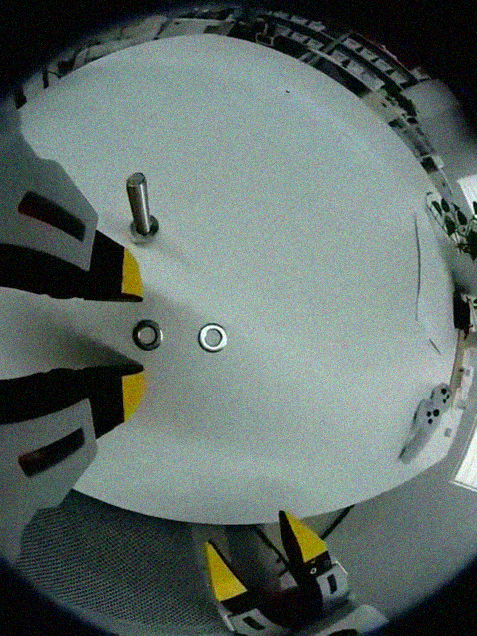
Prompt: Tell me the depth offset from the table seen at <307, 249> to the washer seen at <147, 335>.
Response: Close to -3.8 centimetres.

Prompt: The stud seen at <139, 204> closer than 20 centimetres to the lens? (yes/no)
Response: yes

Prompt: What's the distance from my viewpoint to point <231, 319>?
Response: Close to 14.4 centimetres.

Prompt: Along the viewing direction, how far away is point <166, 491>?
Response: Approximately 13.0 centimetres.

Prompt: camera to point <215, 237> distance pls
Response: About 13.9 centimetres.

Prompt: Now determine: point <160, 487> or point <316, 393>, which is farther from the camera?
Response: Point <316, 393> lies farther out.

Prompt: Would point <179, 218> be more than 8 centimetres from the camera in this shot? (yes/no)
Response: yes

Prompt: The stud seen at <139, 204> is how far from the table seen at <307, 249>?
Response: ~13.6 centimetres

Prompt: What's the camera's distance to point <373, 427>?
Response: That's 20.7 centimetres.

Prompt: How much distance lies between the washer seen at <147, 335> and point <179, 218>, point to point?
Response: It comes to 8.4 centimetres.

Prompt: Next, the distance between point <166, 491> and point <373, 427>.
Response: It's about 24.9 centimetres.

